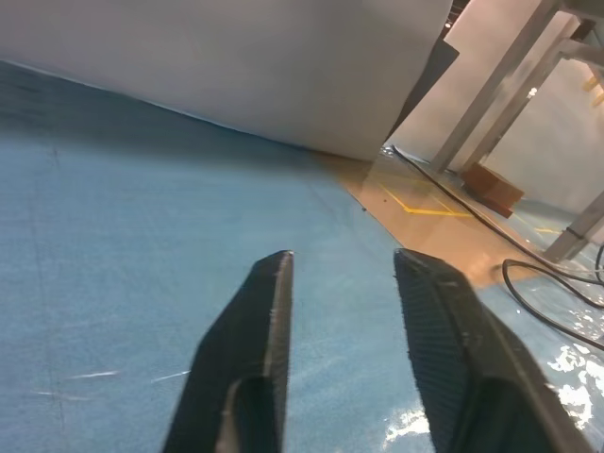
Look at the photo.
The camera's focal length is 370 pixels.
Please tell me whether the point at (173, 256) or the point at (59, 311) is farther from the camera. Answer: That would be the point at (173, 256).
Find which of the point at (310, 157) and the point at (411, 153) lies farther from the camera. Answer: The point at (411, 153).
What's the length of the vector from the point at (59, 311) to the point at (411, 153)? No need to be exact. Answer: About 857 millimetres apart.
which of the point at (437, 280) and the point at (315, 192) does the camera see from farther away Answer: It's the point at (315, 192).
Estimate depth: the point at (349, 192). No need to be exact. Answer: I'd estimate 523 millimetres.
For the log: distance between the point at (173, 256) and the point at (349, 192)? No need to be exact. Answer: Close to 312 millimetres.
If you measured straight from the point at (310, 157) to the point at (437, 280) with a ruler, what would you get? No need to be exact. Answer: Close to 528 millimetres.
